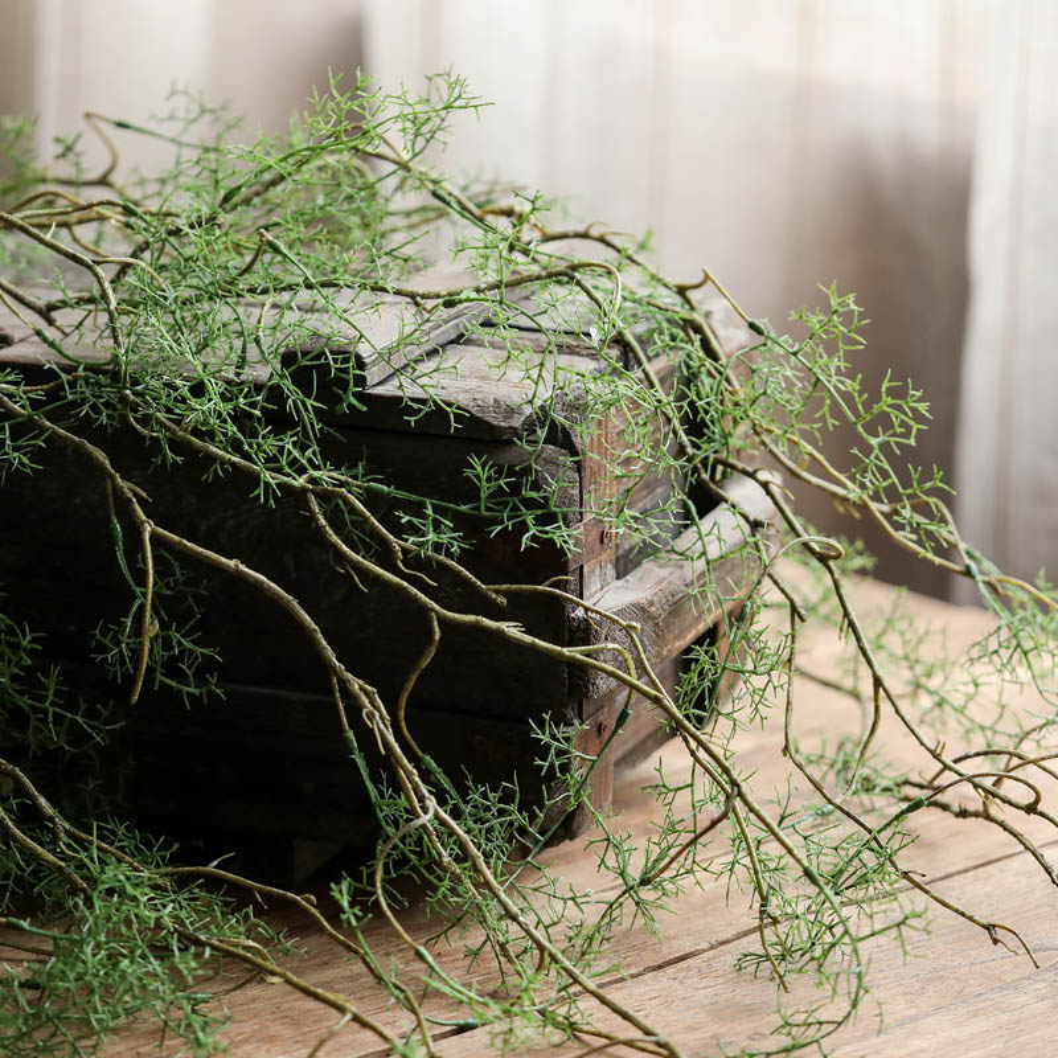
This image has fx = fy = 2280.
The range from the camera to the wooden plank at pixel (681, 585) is 4.9 ft.
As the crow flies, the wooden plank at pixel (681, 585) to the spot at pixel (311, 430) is 0.9 ft.
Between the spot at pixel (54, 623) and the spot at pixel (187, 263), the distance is 0.9 ft.
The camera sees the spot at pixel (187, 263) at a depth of 4.7 ft.
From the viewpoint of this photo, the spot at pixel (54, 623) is 5.0 ft away.
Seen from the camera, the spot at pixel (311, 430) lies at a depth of 4.6 ft.
